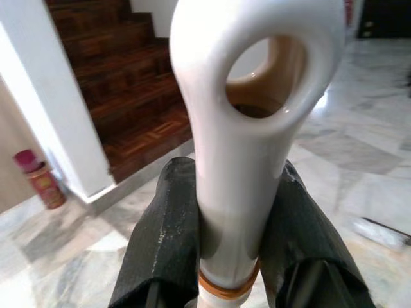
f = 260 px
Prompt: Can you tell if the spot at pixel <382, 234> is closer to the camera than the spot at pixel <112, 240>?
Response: Yep.

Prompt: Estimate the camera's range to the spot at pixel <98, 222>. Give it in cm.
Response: 114.6 centimeters.

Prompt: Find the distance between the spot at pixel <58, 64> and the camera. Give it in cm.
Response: 91.2 centimeters.

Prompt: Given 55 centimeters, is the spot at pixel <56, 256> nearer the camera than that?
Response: Nope.

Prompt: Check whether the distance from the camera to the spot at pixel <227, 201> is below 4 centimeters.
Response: Nope.

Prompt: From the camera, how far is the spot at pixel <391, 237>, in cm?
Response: 87.7 centimeters.

